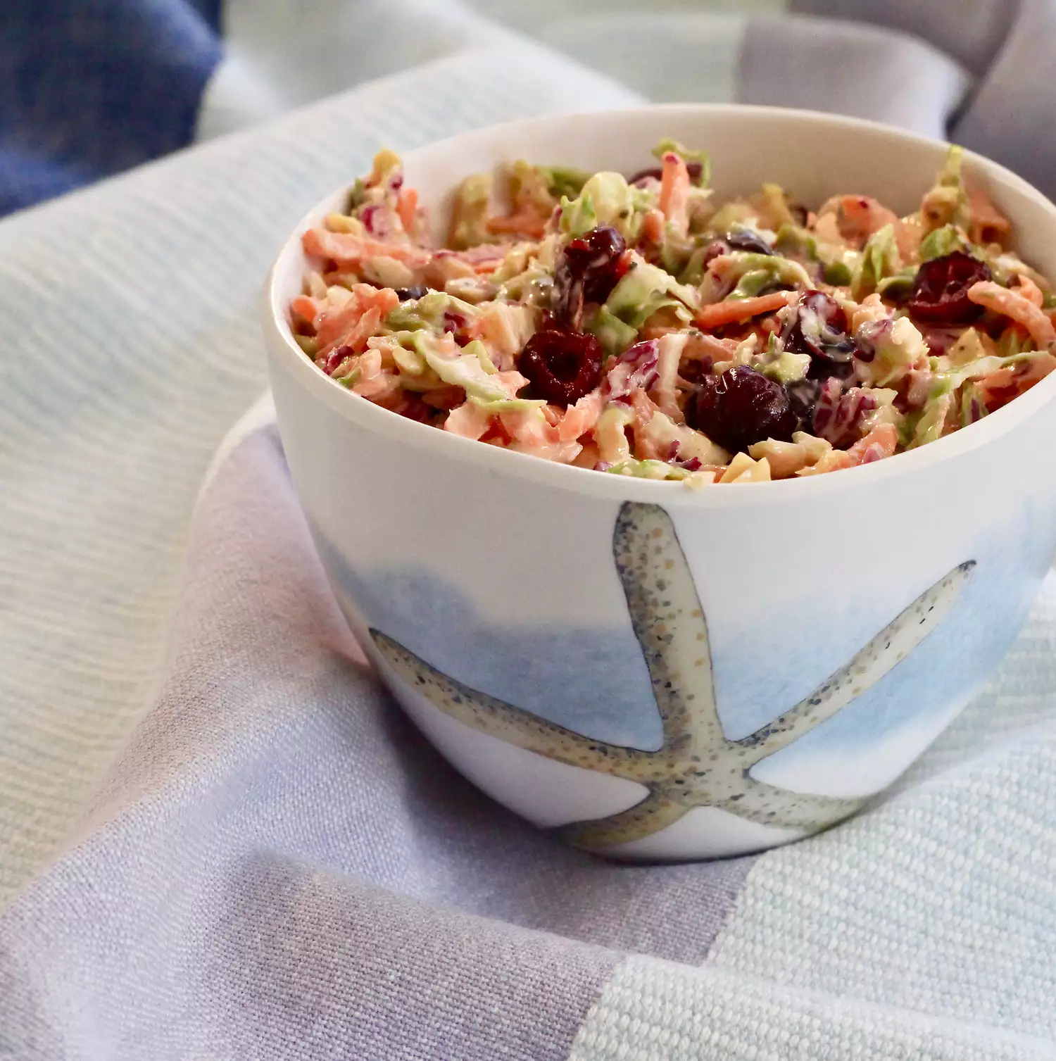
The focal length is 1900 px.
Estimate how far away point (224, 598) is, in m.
0.316
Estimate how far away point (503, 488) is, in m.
0.249
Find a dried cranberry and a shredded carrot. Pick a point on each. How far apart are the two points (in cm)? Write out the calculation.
Dried cranberry: pixel (742, 408), depth ≈ 26.5 cm
Shredded carrot: pixel (360, 248), depth ≈ 31.1 cm
Offset in the image plane ≈ 6.4 cm
Depth offset = 31.1 − 26.5 = 4.6 cm
Straight-line distance = √(offset in the image plane² + depth offset²) = √(6.4² + 4.6²) = 7.9 cm
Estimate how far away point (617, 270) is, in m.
0.287
